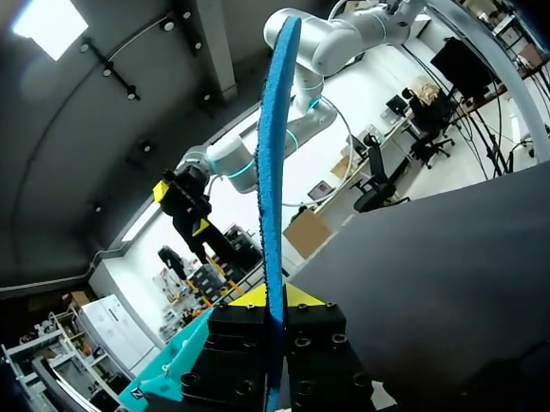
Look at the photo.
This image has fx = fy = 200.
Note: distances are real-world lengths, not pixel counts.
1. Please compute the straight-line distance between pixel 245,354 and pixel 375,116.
4.45 meters
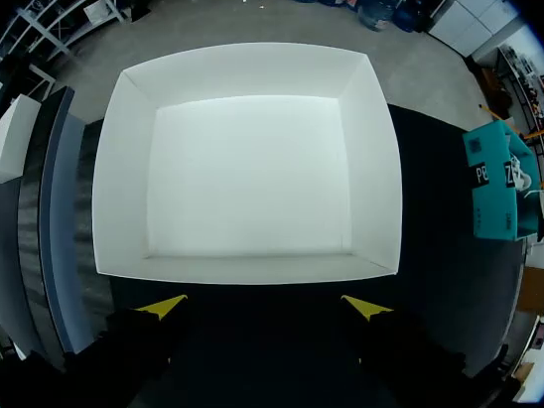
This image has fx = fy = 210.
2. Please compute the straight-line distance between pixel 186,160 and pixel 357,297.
0.40 meters
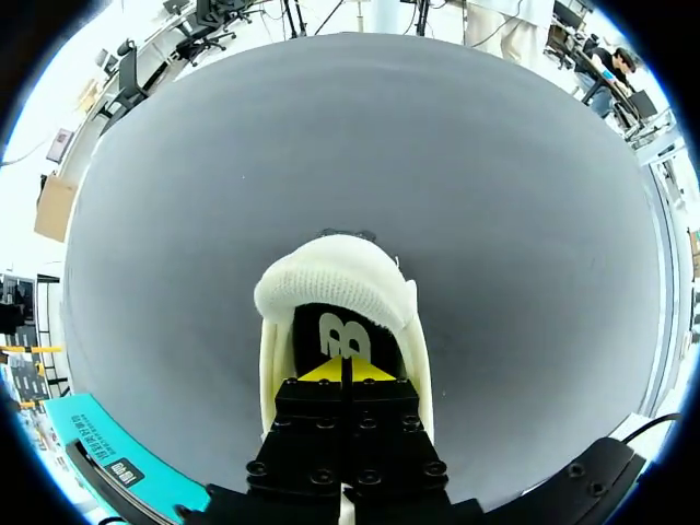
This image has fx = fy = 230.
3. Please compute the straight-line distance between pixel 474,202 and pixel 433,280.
0.08 meters
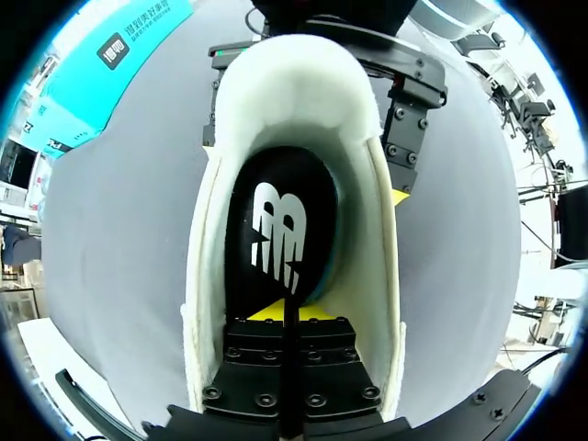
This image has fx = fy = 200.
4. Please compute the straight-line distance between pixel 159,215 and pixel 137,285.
0.08 meters
